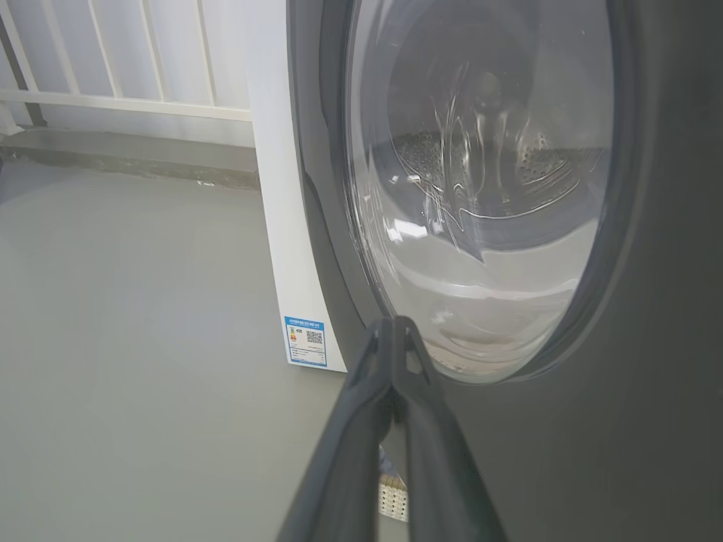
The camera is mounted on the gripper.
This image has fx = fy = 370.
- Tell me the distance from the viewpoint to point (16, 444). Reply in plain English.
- Maybe 21.6 in.
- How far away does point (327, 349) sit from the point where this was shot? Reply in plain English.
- Somewhere near 23.5 in.
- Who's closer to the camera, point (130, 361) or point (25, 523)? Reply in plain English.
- That would be point (25, 523).
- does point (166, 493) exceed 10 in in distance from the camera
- yes
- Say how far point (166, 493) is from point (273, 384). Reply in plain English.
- 7.9 in or so.
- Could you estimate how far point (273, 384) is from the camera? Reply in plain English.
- Its depth is about 25.4 in.
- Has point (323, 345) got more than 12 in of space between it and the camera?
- yes
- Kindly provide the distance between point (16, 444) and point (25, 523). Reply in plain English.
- 4.9 in
